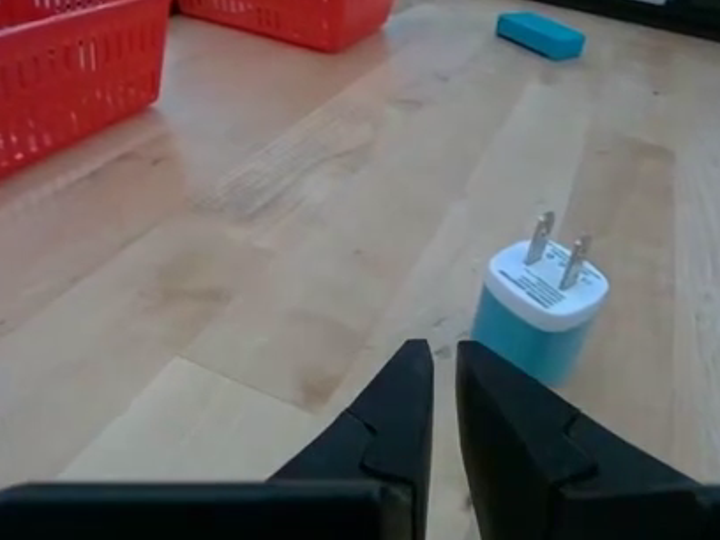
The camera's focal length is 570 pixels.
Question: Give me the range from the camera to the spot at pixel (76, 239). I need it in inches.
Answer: It's roughly 8.1 in from the lens.

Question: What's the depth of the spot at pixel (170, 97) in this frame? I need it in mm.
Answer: I'd say 303 mm.

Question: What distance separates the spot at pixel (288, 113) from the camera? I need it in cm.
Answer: Roughly 30.1 cm.

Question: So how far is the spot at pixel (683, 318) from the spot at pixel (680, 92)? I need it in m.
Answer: Approximately 0.259 m.

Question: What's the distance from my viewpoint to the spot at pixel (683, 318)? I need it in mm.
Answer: The spot at pixel (683, 318) sits about 201 mm away.

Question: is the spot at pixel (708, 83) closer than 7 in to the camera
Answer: no

